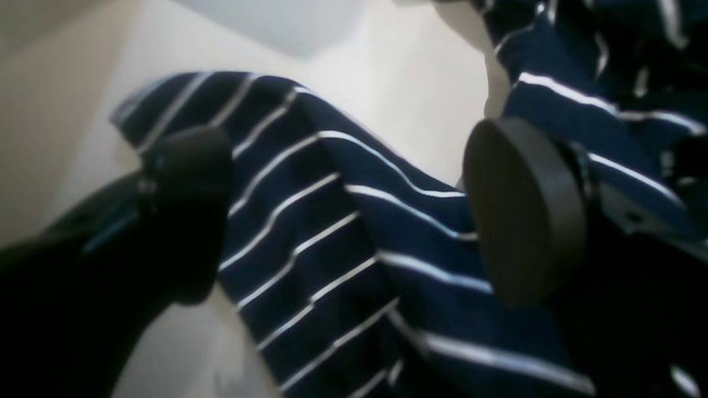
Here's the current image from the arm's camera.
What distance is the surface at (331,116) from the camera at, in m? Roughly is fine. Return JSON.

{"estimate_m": 0.24}

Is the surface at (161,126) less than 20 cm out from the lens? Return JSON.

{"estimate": false}

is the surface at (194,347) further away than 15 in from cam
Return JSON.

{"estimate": false}

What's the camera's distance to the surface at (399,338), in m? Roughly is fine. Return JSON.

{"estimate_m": 0.22}

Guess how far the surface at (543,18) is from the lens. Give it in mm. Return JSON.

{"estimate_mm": 202}

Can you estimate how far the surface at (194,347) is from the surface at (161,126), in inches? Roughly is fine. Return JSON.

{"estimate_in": 6}

